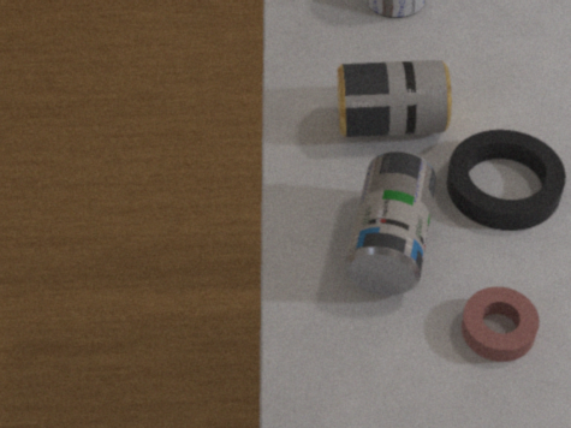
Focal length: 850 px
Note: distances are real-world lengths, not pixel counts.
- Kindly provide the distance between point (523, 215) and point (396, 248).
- 14.9 cm
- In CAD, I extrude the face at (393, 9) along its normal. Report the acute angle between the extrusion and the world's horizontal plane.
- 0 deg
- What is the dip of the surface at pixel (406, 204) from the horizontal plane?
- 22 deg
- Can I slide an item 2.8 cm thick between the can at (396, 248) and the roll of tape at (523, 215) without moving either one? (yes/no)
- No
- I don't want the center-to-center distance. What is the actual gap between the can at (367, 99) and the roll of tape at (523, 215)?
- 2.2 cm
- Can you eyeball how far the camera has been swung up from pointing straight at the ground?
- 40 deg
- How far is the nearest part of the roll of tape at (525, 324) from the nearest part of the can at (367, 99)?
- 19.1 cm
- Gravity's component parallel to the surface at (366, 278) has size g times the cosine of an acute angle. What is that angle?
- 0 deg
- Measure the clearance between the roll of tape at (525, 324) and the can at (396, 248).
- 4.4 cm
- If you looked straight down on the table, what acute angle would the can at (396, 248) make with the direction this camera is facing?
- 17 deg
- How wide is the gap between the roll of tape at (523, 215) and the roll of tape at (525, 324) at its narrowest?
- 7.9 cm
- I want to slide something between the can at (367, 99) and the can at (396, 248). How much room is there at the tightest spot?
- 5.5 cm
